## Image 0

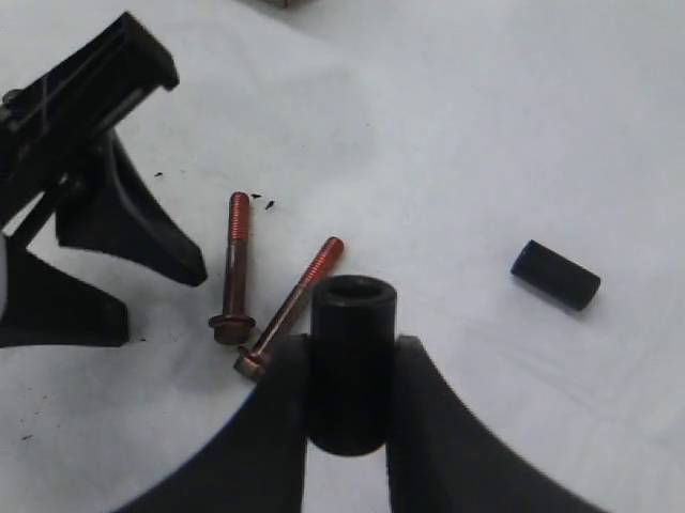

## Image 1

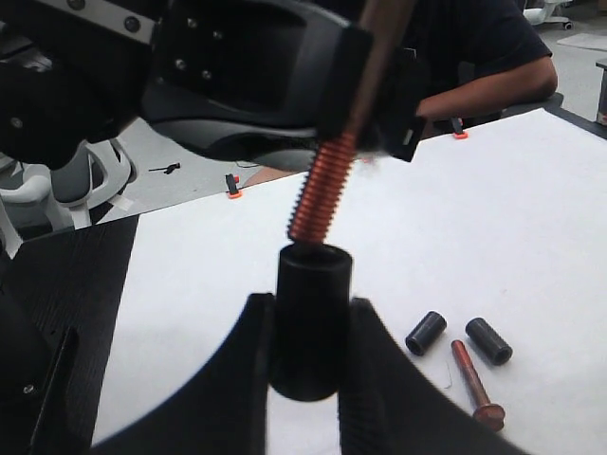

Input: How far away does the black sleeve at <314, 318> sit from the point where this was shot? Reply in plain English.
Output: The distance from the camera to the black sleeve at <314, 318> is 10.7 cm.
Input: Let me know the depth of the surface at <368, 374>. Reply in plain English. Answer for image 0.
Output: Along the camera's viewing axis, the surface at <368, 374> is 10.8 cm out.
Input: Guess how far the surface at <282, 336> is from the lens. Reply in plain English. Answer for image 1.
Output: The depth at the surface at <282, 336> is 11.0 cm.
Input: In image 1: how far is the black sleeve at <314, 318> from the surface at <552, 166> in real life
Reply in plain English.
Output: The segment joining the surface at <552, 166> and the black sleeve at <314, 318> has a length of 53.1 cm.
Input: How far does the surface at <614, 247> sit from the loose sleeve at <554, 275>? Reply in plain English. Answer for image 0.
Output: A string stretched from the loose sleeve at <554, 275> to the surface at <614, 247> would measure 3.9 cm.
